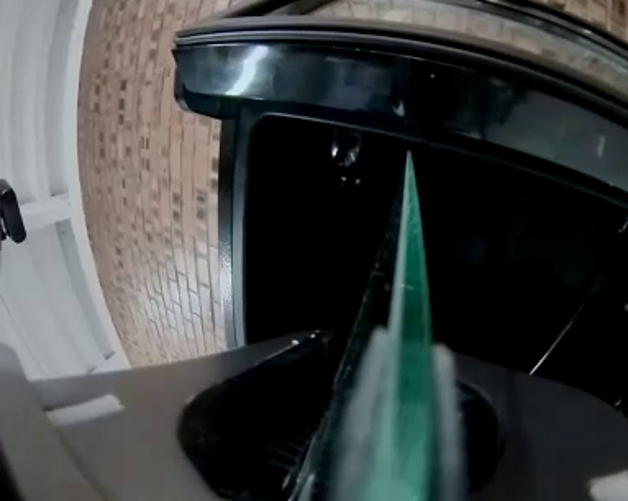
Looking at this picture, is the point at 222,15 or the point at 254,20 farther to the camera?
the point at 222,15

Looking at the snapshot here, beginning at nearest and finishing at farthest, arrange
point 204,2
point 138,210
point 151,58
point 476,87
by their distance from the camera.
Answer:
point 476,87, point 204,2, point 151,58, point 138,210

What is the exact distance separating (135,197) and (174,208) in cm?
25.1

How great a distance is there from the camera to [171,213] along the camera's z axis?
2.747 ft

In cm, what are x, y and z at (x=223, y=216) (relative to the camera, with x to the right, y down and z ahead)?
(-8.5, -3.0, 22.8)

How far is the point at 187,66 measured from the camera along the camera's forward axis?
0.411 feet

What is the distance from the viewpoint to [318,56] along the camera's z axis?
0.312ft

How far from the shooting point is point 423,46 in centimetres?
7.4

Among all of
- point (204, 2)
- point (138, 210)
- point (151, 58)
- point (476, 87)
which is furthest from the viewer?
point (138, 210)

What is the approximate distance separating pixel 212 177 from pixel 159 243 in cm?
42.5

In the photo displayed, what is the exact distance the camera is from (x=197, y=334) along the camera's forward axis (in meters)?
1.085

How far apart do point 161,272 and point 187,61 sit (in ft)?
3.506

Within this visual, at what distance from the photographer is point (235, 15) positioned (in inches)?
4.88

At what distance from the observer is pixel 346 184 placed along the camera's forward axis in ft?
0.735

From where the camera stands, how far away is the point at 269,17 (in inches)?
3.77

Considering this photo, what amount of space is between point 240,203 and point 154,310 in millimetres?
1248

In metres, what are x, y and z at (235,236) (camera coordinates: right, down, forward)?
(-0.074, -0.012, 0.232)

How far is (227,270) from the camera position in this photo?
25.8 centimetres

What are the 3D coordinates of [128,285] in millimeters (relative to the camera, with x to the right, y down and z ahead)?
(-975, 206, 1186)

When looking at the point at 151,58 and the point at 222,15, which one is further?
the point at 151,58

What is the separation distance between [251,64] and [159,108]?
834mm

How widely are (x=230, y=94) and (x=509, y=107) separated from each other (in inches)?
6.02

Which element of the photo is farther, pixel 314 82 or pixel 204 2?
pixel 204 2
